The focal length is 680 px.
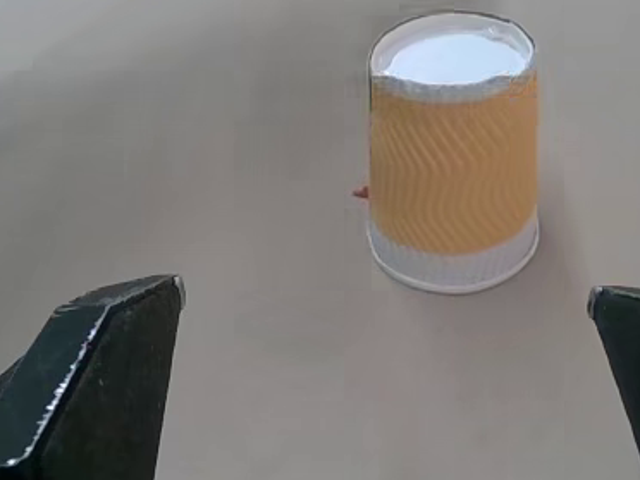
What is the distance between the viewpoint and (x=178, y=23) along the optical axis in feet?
1.405

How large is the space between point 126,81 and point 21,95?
62 millimetres

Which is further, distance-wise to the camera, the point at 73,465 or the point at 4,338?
the point at 4,338

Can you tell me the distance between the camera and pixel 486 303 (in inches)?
9.75

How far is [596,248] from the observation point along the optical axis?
0.843 feet

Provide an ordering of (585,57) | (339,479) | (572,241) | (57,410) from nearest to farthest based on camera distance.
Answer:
(57,410), (339,479), (572,241), (585,57)

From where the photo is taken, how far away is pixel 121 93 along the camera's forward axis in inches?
14.97

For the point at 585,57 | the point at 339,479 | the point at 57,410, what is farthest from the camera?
the point at 585,57

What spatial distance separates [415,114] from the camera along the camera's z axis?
0.690ft

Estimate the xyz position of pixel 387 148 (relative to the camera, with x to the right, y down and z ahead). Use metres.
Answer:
(0.023, -0.030, 0.226)

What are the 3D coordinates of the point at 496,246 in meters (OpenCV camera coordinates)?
(0.062, 0.002, 0.238)

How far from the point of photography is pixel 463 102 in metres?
0.203

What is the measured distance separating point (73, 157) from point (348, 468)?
219mm

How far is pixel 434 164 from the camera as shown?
0.216m

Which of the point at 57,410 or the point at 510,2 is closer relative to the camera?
the point at 57,410

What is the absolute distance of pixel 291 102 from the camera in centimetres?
35.2

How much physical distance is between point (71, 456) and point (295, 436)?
0.166 meters

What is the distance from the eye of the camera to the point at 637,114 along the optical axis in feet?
1.003

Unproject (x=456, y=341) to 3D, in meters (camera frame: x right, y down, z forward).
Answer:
(0.048, 0.035, 0.238)

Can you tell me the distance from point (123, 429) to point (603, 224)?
0.763ft

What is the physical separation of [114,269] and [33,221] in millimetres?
59

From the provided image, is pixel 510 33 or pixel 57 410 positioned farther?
pixel 510 33

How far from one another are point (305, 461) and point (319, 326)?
0.054 metres
